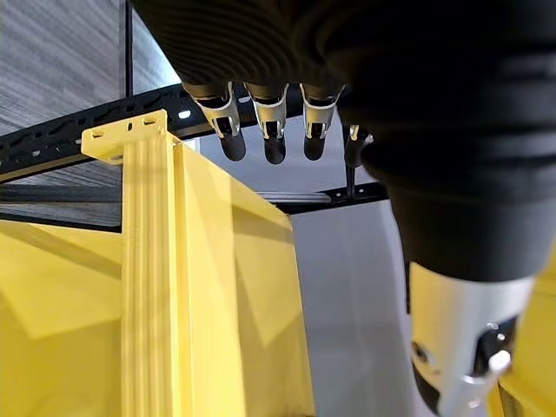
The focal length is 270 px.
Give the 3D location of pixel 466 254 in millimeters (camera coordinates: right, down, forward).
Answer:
(35, 6, 52)

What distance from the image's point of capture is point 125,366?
7.72 inches

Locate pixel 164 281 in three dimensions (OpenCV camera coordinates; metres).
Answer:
(-0.088, 0.043, 0.202)

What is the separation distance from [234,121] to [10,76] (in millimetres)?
787

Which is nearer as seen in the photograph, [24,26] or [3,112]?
[3,112]

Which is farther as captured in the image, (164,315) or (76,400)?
(76,400)

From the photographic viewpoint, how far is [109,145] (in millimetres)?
245

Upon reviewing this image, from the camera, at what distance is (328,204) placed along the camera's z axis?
0.601 metres

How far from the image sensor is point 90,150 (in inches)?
9.89

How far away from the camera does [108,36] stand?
0.865 metres

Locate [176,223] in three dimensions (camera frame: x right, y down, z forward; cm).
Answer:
(-8.7, 0.0, 22.1)

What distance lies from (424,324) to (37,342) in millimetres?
562

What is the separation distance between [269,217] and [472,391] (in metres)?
0.421

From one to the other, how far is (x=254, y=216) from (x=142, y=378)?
0.235 meters

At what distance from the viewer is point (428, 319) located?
6.1cm

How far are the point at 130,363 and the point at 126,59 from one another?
1.055 meters

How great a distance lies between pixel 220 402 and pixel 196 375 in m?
0.046

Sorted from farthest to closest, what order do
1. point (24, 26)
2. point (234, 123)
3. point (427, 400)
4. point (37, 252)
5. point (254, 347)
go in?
1. point (24, 26)
2. point (37, 252)
3. point (254, 347)
4. point (234, 123)
5. point (427, 400)

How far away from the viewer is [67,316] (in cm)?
46.1

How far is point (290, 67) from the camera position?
0.077m

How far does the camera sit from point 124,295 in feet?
0.679

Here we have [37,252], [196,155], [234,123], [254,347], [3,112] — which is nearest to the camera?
[234,123]

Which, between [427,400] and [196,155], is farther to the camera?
[196,155]
